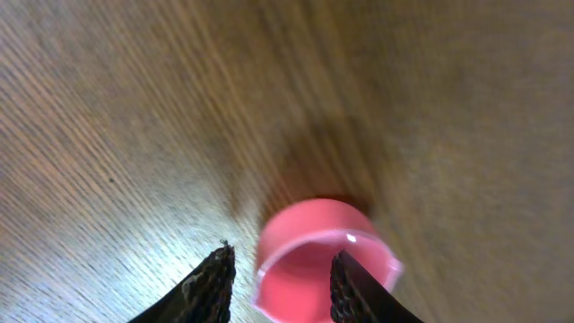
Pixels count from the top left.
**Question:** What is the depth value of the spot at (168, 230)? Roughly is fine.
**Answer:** 10 cm

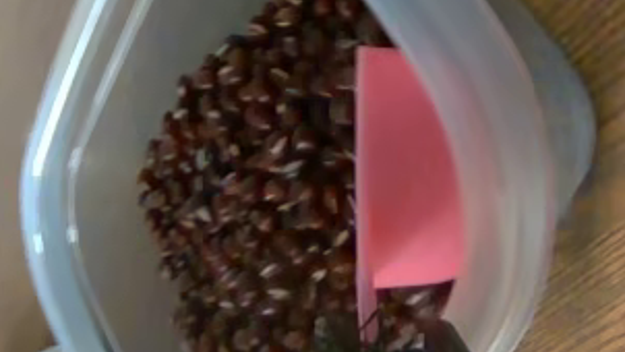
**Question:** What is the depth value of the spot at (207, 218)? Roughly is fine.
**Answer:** 19 cm

